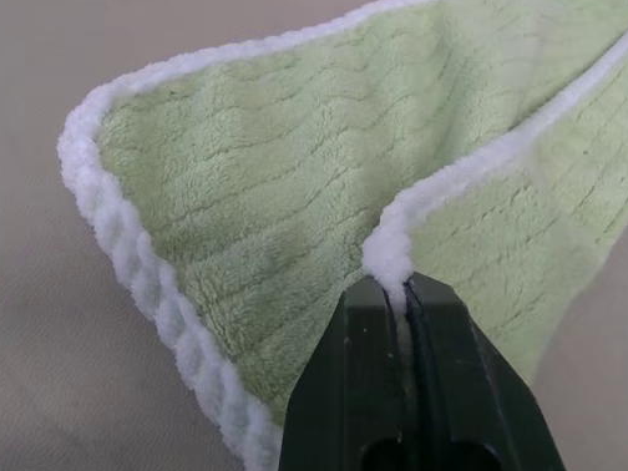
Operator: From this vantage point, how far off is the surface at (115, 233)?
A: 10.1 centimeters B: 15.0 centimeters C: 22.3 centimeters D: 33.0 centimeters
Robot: A
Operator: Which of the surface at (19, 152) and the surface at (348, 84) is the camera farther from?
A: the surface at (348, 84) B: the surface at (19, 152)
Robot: A
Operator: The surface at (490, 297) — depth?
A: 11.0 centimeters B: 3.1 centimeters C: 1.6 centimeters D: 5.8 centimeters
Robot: A
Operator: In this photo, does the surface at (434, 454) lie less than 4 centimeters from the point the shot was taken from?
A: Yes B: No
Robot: B
